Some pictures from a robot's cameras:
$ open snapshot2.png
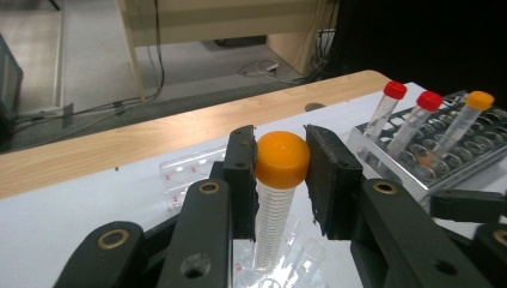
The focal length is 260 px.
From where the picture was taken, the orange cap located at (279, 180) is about 4 in away.
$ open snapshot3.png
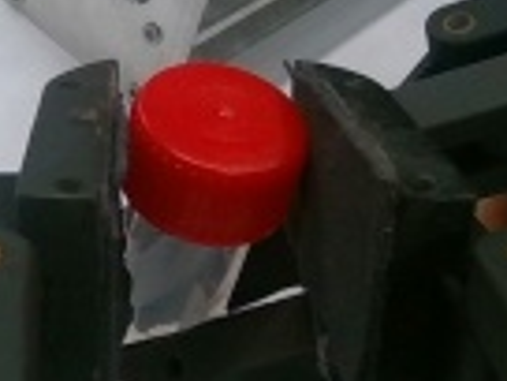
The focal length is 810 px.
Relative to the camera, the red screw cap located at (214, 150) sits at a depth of 4 in.
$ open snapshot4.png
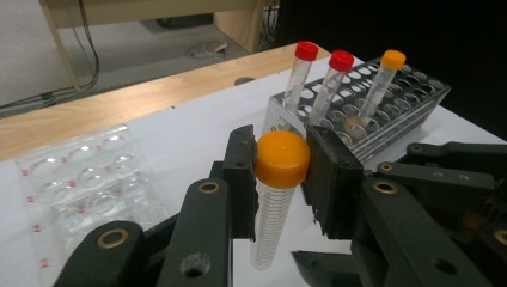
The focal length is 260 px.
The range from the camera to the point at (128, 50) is 69 in.
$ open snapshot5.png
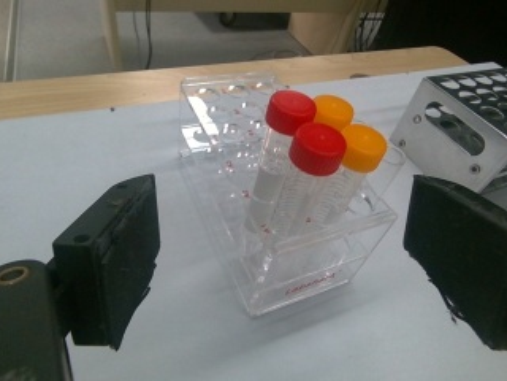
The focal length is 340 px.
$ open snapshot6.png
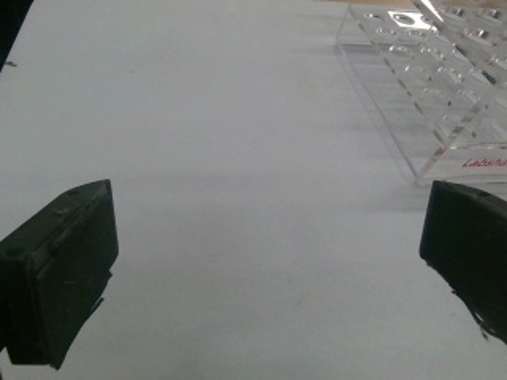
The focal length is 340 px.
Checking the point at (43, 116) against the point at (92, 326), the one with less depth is the point at (92, 326).
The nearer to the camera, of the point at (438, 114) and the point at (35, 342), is the point at (35, 342).
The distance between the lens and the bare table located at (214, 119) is 8 in.
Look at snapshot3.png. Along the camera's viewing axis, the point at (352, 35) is 15 in out.
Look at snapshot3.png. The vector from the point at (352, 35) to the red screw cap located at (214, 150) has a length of 12 in.
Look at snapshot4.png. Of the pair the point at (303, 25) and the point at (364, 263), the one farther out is the point at (303, 25).
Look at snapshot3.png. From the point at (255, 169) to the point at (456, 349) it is 1 in.
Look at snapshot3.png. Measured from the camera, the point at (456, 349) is 3 in away.
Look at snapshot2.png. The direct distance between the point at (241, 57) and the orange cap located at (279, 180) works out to 84 in.
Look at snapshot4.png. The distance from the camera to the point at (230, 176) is 3 in.
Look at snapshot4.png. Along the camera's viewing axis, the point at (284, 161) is 4 in out.
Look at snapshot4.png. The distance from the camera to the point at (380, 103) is 12 in.
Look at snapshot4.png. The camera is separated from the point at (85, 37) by 69 in.
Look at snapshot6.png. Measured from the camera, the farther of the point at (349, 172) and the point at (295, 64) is the point at (295, 64).
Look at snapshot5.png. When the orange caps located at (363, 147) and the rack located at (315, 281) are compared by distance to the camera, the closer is the orange caps.
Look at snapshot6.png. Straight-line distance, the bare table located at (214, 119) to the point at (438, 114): 5 in.
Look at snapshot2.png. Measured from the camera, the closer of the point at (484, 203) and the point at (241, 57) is the point at (484, 203).
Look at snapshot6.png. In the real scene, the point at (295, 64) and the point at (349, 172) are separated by 4 in, point to point.
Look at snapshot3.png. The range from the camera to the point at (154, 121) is 4 in.
